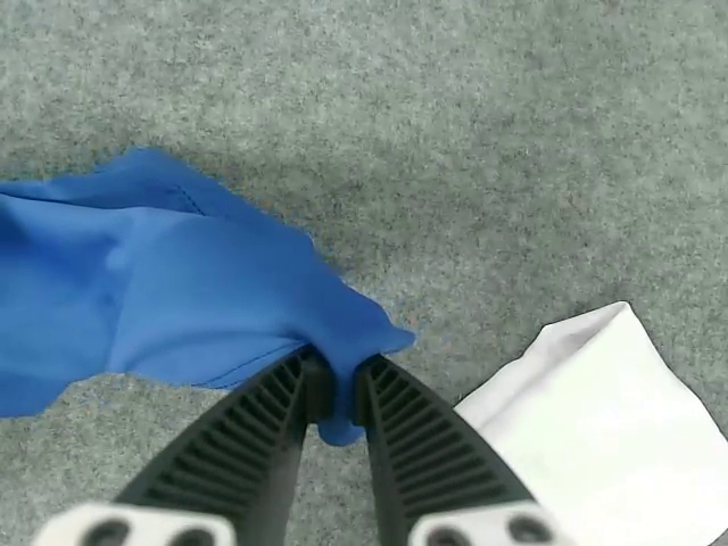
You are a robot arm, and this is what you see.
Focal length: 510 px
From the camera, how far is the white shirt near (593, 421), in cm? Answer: 27.6
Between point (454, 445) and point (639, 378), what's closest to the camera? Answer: point (454, 445)
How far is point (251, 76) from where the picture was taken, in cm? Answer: 27.6
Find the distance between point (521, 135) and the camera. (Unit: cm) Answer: 29.7
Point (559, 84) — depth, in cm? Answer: 30.1
